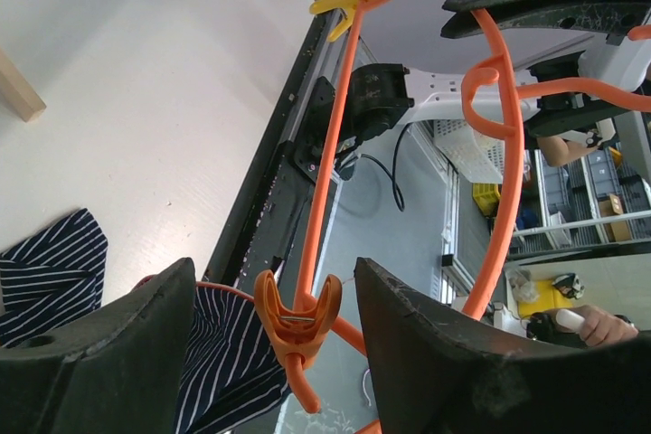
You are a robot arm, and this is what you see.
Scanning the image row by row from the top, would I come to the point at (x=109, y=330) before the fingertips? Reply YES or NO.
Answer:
NO
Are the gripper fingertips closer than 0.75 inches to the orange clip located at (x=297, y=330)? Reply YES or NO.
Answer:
NO
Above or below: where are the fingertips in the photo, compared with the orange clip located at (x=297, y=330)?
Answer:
above
